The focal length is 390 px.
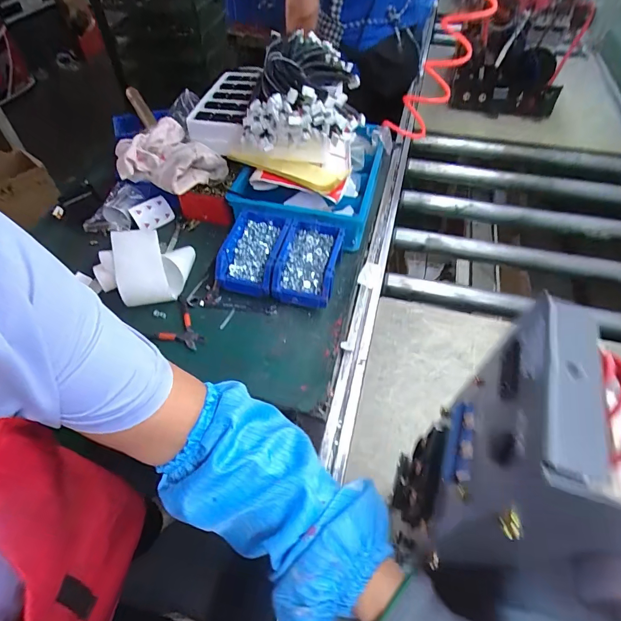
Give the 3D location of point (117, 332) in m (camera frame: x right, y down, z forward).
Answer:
(-0.127, 0.015, 0.256)

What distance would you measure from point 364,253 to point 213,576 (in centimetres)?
93.2

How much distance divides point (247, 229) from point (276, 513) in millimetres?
579

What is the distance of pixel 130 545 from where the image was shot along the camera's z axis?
702 millimetres

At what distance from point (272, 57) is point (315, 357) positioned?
24.71 inches

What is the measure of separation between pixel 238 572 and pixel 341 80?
126.7cm

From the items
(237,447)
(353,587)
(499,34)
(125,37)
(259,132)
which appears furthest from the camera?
(125,37)

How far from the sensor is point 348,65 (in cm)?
94.5

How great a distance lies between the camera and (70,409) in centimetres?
24.1

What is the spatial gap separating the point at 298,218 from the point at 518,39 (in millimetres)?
801

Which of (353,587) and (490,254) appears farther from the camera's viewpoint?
(490,254)

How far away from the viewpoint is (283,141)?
0.77 meters

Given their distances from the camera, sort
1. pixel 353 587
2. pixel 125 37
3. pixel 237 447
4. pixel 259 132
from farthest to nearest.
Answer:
pixel 125 37
pixel 259 132
pixel 237 447
pixel 353 587

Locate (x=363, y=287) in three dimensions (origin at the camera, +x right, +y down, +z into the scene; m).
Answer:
(0.103, -0.046, 0.754)

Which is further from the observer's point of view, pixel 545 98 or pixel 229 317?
pixel 545 98

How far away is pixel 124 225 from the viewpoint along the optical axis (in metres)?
0.79

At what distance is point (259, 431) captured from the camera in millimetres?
305

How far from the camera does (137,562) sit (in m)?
1.06

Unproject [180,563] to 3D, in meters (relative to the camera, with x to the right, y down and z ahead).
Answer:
(-0.352, 0.686, 1.057)

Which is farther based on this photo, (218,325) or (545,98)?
(545,98)

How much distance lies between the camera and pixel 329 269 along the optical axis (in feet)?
2.14

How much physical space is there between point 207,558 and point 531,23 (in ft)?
5.32

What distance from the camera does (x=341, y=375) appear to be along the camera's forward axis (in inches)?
25.43
